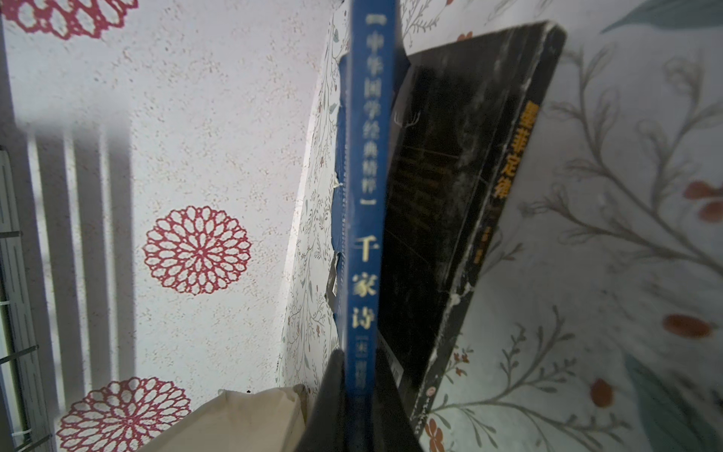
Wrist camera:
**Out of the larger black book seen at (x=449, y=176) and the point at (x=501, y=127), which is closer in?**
Closer: the point at (x=501, y=127)

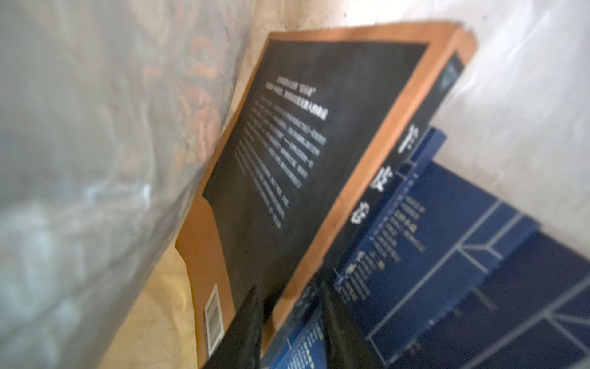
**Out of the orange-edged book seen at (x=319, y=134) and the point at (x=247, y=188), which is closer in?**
Closer: the orange-edged book seen at (x=319, y=134)

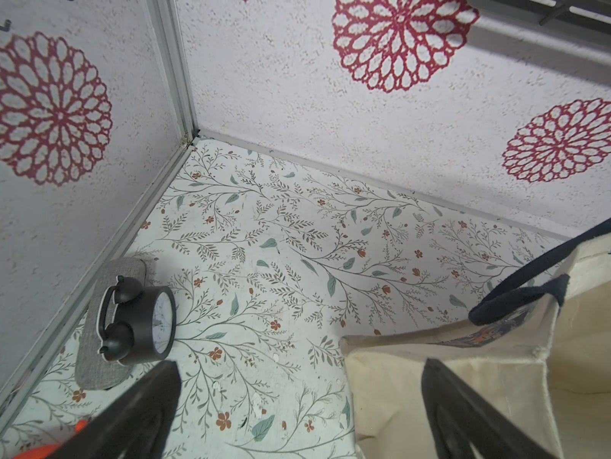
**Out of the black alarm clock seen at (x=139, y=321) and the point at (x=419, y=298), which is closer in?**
Closer: the black alarm clock seen at (x=139, y=321)

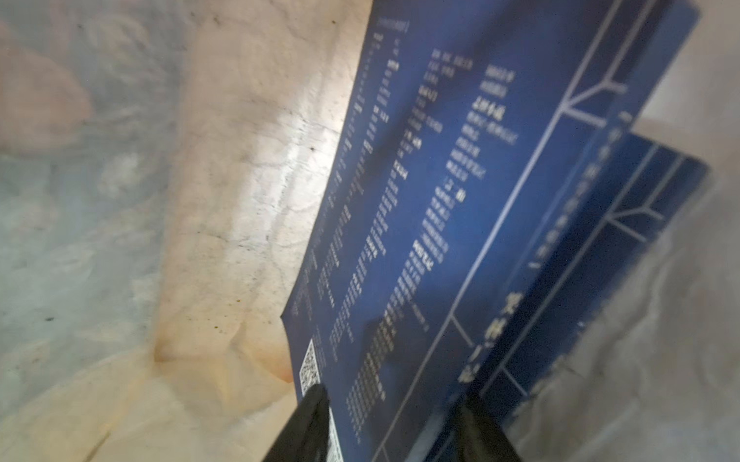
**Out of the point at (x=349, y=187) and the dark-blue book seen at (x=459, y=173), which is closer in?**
Closer: the dark-blue book seen at (x=459, y=173)

